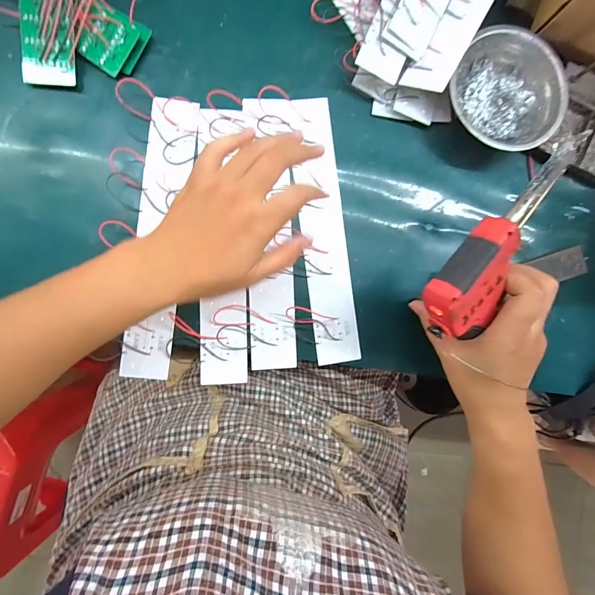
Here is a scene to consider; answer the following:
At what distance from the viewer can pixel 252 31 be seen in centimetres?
34.1

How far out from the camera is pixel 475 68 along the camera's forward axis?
360mm

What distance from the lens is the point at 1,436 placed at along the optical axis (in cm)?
53.2

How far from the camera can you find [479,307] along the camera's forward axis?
261mm

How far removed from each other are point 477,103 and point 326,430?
15.89 inches

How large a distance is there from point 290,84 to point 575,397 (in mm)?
475

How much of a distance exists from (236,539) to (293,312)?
19.6 cm

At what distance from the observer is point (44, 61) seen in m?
0.31

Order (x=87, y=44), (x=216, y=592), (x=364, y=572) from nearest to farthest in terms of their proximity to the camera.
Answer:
(x=216, y=592) < (x=364, y=572) < (x=87, y=44)

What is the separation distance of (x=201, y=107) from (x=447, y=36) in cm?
26.4

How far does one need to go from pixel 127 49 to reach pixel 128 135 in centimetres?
7.9

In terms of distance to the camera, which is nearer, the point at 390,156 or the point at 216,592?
the point at 216,592

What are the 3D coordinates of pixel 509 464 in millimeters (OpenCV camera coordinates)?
(185, 146, 294)

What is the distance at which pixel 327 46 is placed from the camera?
13.70 inches

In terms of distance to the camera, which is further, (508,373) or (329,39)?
(329,39)

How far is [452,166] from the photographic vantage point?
0.37 metres

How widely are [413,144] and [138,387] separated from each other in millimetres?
435

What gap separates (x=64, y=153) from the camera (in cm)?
32.2

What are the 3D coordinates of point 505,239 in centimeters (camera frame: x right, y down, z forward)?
(14.9, -4.2, 23.7)

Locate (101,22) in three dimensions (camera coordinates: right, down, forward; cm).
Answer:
(-18.7, -26.2, 31.0)

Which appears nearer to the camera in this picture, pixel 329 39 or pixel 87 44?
pixel 87 44

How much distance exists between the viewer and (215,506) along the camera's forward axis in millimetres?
215

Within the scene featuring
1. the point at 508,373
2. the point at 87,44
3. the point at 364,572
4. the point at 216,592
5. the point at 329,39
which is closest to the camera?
the point at 216,592
